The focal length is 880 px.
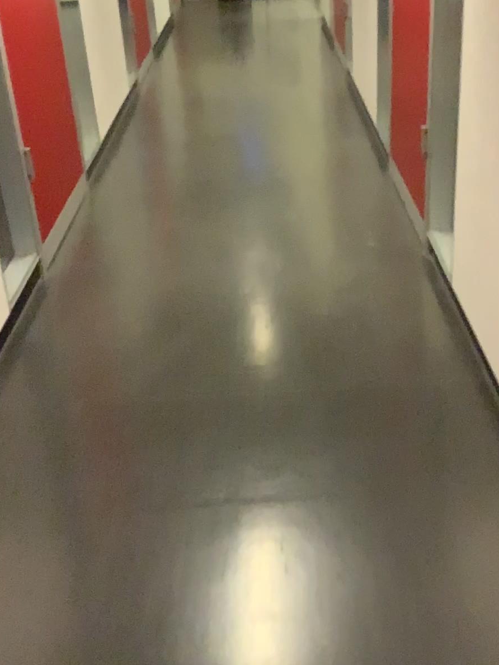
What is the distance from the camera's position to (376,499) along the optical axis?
2.15 meters

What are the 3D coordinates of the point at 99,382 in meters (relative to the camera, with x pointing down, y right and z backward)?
(0.15, -0.46, -2.73)

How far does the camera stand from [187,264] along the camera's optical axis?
348 centimetres

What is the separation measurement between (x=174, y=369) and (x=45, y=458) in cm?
53

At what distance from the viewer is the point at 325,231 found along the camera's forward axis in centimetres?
371

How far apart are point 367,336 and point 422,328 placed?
0.61 feet

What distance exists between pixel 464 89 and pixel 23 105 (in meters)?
1.69

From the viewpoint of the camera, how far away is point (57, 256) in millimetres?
3622

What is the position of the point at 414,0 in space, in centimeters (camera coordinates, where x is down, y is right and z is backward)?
(-126, 62, -327)

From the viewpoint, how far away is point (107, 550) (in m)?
2.06

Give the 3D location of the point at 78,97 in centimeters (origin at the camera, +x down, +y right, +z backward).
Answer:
(-112, -82, -421)

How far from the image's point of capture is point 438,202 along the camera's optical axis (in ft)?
10.4

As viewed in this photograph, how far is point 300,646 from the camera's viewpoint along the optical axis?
1.77m

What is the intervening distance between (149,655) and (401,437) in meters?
0.92

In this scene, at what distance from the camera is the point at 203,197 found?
4.18 metres

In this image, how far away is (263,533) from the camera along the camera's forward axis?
81.3 inches
